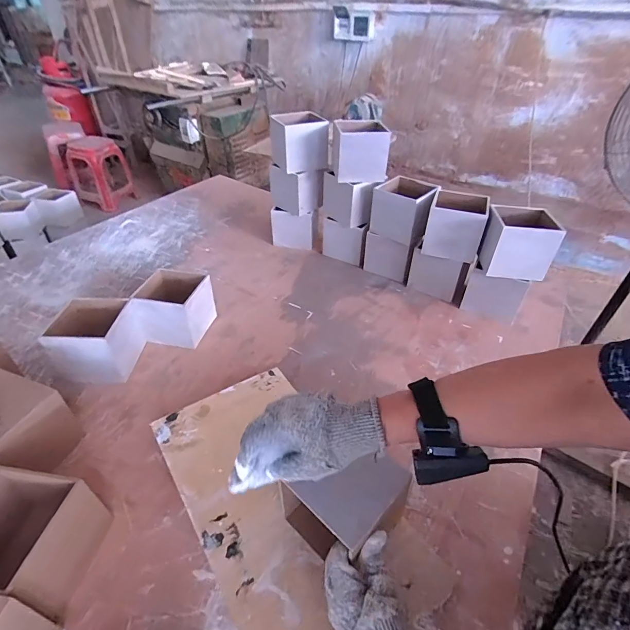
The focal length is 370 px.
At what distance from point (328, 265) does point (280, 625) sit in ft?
2.523

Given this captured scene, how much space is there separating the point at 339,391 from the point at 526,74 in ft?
7.575

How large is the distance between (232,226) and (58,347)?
2.134 feet

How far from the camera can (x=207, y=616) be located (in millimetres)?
414

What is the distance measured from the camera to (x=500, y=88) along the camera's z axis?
83.15 inches

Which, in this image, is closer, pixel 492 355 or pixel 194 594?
pixel 194 594

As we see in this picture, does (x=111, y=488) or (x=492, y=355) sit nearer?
(x=111, y=488)

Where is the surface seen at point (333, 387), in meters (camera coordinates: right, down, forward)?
(0.034, 0.133, 0.680)

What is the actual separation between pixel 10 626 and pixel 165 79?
247.5cm

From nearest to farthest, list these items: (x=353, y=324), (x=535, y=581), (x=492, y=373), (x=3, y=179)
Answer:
(x=492, y=373), (x=353, y=324), (x=535, y=581), (x=3, y=179)

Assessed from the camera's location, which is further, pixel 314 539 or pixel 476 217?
pixel 476 217

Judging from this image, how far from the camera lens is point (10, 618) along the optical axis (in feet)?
1.105

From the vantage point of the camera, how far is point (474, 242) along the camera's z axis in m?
0.768

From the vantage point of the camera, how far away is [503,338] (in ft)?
2.535

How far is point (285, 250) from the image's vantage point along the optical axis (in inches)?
41.13

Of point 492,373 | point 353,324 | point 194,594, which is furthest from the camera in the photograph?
point 353,324

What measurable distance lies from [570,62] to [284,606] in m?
2.629

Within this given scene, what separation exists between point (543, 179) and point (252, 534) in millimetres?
2567

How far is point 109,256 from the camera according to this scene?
1.006 m

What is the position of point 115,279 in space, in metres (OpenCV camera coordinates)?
(-0.497, -0.089, 0.923)

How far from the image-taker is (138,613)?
0.417m

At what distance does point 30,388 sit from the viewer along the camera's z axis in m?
0.524

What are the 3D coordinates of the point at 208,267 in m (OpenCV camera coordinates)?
(-0.280, -0.124, 0.977)
